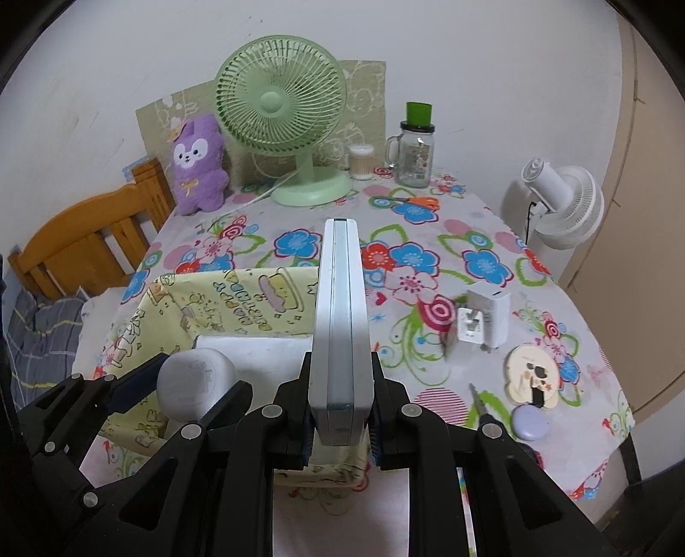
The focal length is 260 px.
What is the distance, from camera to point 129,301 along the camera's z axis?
332 mm

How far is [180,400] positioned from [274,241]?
1.055 ft

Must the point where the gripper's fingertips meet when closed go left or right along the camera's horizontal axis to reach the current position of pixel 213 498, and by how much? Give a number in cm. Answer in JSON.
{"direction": "left", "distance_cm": 4.0}

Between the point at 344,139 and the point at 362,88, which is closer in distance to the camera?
the point at 362,88

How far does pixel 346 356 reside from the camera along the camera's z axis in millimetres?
86

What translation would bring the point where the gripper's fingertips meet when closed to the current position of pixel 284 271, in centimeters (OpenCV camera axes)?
(-4.5, -5.4, 7.9)

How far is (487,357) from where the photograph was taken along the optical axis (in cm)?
24.7

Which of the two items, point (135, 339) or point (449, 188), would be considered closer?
point (135, 339)

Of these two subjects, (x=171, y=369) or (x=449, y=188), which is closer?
(x=171, y=369)

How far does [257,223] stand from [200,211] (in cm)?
18.3

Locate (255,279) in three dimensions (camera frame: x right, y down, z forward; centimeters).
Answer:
(-7.0, -1.2, 21.1)

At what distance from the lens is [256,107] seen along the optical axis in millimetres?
306

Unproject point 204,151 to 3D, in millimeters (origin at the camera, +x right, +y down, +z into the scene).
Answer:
(-281, -294, 437)

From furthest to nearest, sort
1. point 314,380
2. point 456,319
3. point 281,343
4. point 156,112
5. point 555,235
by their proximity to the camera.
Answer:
point 555,235 > point 156,112 > point 281,343 > point 456,319 > point 314,380

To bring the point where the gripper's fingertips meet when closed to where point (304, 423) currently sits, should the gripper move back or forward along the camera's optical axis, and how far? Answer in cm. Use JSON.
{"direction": "back", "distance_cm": 5.2}

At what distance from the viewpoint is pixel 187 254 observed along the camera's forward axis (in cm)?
40.2

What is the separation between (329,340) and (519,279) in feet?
1.172

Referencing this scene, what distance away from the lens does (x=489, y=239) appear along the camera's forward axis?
390 millimetres

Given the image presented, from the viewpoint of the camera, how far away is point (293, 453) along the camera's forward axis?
6.6 cm

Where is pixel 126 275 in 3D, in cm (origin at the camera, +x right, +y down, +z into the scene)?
(-72.0, -6.0, 67.2)

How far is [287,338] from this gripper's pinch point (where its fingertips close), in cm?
14.4

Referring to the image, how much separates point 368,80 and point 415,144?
0.664 ft

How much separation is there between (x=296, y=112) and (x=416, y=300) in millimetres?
316

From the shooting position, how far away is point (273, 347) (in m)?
0.263

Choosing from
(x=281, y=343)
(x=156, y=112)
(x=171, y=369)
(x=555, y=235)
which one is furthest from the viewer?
(x=555, y=235)

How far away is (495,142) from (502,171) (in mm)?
109

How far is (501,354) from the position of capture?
247mm
